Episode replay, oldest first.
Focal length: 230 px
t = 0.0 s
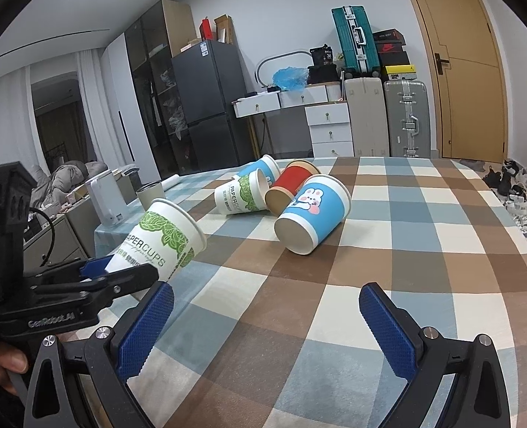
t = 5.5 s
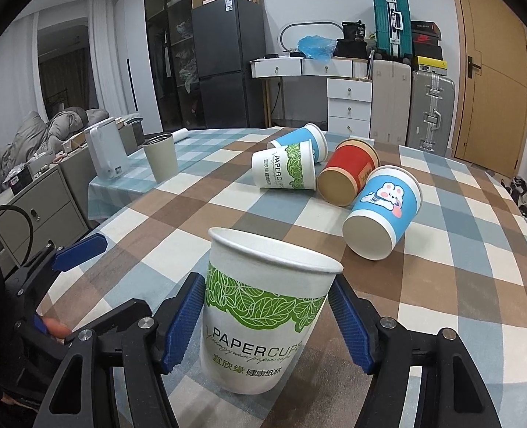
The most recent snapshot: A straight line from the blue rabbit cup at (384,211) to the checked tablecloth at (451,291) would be 0.4 feet long.
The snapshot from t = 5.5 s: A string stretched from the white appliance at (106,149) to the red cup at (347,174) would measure 2.7 feet.
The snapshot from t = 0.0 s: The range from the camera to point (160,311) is 0.3 feet.
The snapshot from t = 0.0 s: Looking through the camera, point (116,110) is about 10.0 feet away.
